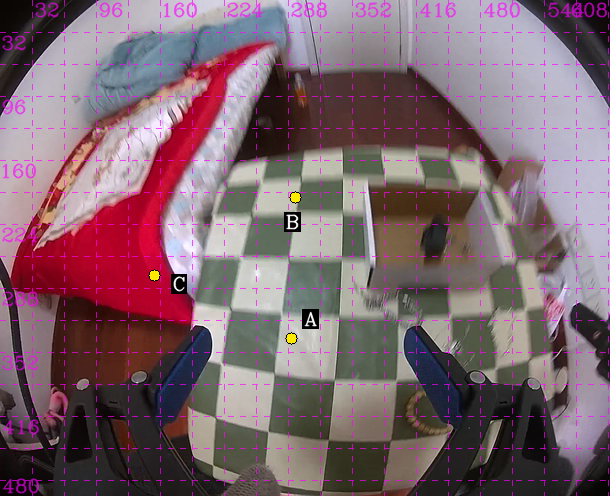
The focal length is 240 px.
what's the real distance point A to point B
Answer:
22.6cm
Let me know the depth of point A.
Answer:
28.1cm
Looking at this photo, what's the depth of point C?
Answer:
38.2cm
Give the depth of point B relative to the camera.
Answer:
38.2cm
